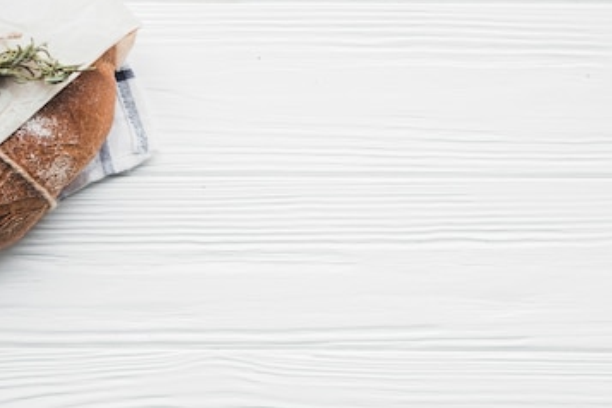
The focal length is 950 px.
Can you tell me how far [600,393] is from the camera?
3.10 feet

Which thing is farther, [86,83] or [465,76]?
[465,76]

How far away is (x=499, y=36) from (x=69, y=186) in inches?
17.7

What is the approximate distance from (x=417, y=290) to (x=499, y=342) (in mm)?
93

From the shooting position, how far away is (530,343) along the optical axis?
3.09 ft

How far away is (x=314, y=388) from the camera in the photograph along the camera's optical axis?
91 cm

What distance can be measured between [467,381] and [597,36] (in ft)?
1.21

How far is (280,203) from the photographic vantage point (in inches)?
36.5

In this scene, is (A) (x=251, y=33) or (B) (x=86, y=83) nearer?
(B) (x=86, y=83)

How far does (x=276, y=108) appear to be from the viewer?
936mm

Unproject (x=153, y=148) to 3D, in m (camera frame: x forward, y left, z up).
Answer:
(0.91, 0.15, 0.05)

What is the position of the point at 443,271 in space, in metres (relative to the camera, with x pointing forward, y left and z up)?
(0.94, -0.13, -0.07)

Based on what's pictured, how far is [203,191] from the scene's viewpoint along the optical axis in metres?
0.92

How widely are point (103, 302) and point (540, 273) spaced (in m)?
0.42

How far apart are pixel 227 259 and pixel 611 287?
1.23ft

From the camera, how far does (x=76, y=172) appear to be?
0.81m

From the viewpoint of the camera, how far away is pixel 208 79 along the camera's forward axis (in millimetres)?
933

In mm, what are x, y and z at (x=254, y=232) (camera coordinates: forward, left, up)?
(920, 50, -27)

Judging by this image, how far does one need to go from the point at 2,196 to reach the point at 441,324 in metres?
0.43

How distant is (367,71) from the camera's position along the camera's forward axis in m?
0.95
